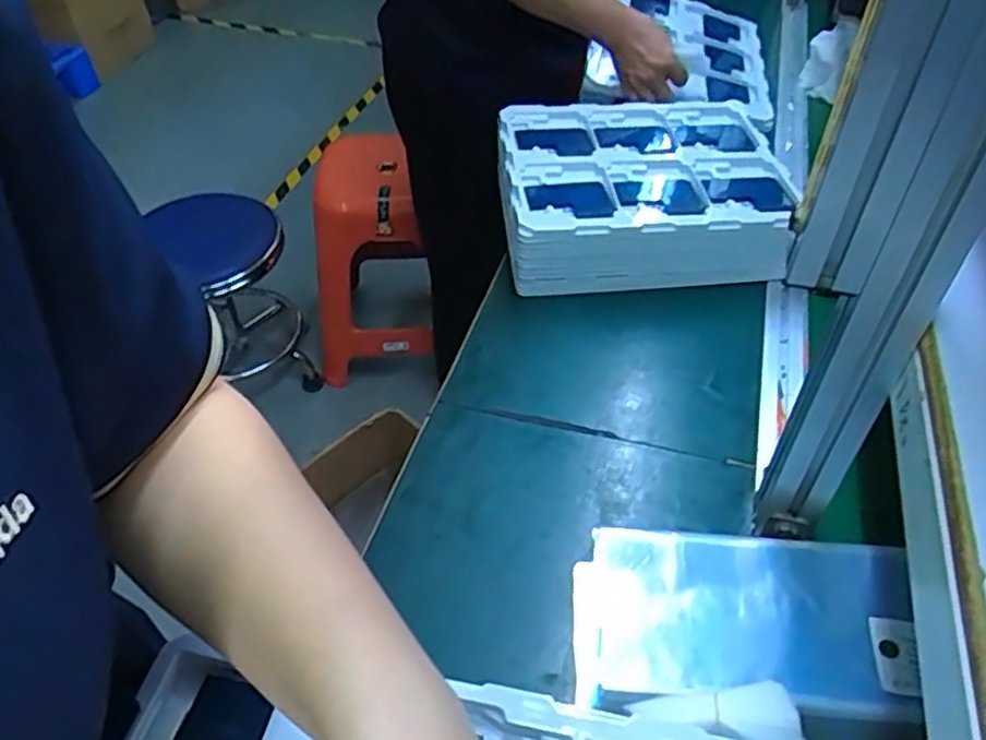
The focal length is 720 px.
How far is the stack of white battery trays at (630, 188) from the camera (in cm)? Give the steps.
Edges: (503, 201), (797, 192)
Real span: about 35.6 cm
Span in pixels = sqrt((797 - 503)^2 + (201 - 192)^2) = 294 px
Depth = focal length * real span / span in pixels = 720 * 35.6 / 294 = 87.2 cm
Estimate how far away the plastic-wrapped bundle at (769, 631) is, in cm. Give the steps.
Edges: (572, 622), (915, 646)
Real span: about 24.3 cm
Span in pixels = sqrt((915 - 572)^2 + (646 - 622)^2) = 344 px
Depth = focal length * real span / span in pixels = 720 * 24.3 / 344 = 50.9 cm
